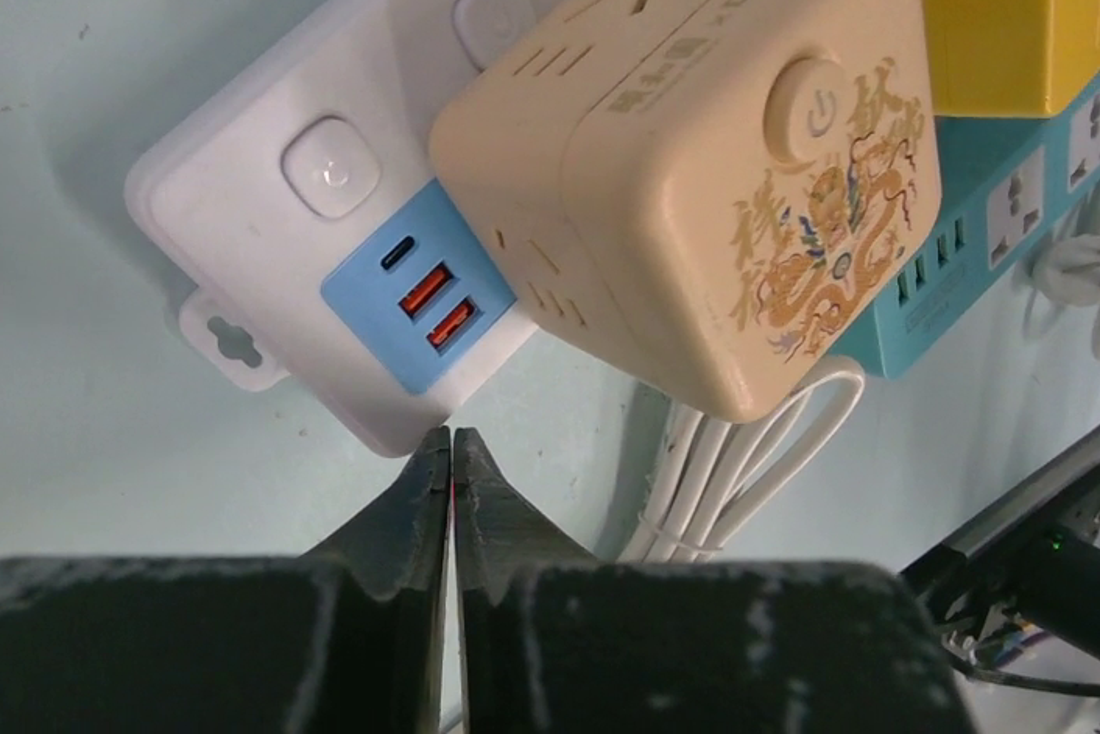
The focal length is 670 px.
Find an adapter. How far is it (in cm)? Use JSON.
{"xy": [683, 150], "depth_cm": 8.1}
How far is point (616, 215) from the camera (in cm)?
8.6
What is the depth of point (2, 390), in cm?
13.2
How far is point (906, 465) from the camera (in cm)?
33.1
